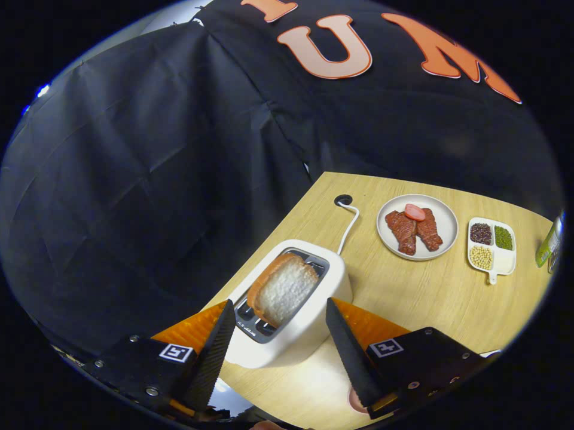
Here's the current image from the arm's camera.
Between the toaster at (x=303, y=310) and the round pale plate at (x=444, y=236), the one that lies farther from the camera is the round pale plate.
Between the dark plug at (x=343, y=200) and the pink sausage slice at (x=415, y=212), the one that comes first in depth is the pink sausage slice.
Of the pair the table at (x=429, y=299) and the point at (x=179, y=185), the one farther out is the point at (x=179, y=185).
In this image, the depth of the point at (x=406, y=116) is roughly 47cm.
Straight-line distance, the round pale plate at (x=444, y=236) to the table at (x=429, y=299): 17cm.
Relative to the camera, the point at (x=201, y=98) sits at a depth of 66cm.
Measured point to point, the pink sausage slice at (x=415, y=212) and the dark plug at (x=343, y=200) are 23cm apart.
